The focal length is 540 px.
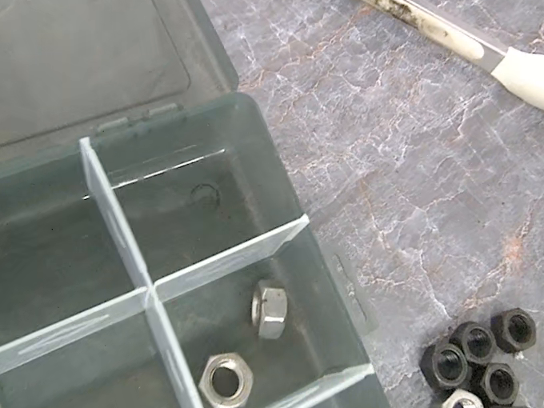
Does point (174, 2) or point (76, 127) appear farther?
point (174, 2)

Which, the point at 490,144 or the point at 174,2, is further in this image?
the point at 490,144

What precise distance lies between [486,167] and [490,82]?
5.9 cm

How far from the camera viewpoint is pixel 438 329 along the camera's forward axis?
29.2 centimetres

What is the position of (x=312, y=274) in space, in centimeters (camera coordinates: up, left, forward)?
(-3.1, -1.9, 24.6)

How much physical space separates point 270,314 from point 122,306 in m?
0.069

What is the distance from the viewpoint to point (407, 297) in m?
0.294

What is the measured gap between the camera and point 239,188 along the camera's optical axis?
285 millimetres

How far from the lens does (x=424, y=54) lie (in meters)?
0.352

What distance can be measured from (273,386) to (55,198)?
0.135m

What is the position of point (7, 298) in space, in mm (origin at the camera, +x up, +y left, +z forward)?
(-41, 120, 238)

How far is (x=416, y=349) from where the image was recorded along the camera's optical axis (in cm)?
28.5

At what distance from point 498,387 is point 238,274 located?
15.1 cm

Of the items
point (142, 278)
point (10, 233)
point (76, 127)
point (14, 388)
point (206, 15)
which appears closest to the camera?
point (142, 278)

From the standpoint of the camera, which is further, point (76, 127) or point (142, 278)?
point (76, 127)

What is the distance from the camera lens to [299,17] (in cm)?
33.7

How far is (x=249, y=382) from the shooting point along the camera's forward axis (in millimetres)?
243

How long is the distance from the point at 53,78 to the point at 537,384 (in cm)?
30.5

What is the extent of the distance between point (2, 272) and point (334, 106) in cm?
19.8

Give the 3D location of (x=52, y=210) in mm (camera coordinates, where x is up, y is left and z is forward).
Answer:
(-4, 106, 256)

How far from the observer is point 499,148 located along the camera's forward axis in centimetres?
34.3

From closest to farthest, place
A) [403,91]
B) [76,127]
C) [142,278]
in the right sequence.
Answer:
[142,278], [76,127], [403,91]

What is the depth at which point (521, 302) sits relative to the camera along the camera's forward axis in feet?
1.020
